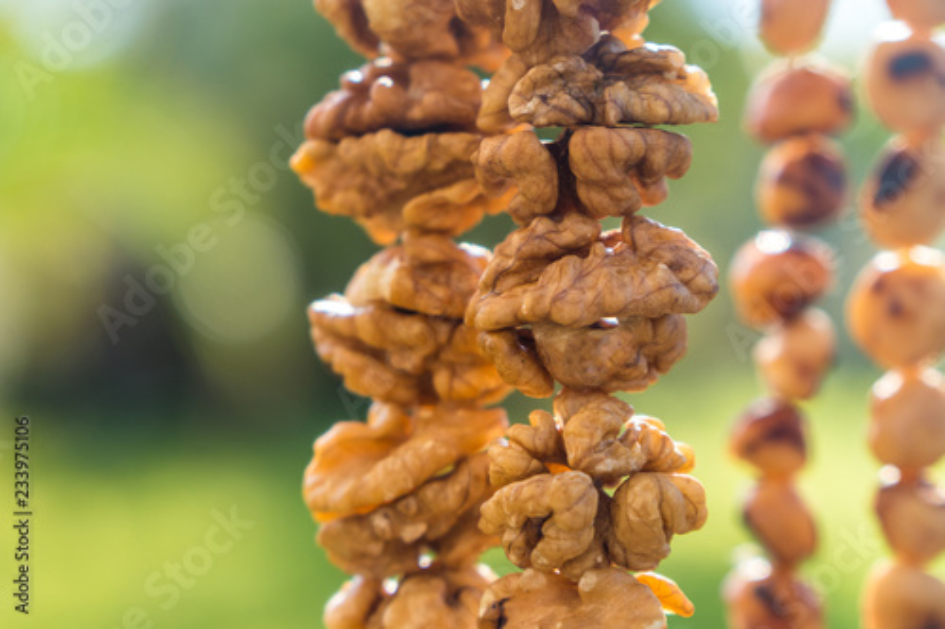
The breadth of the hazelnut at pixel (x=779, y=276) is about 0.013 m.
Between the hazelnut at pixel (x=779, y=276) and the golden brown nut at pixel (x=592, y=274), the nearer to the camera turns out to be the golden brown nut.
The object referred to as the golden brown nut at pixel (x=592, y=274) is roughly 0.026 m long.
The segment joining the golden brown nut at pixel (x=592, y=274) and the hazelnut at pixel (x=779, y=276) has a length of 0.073 m.
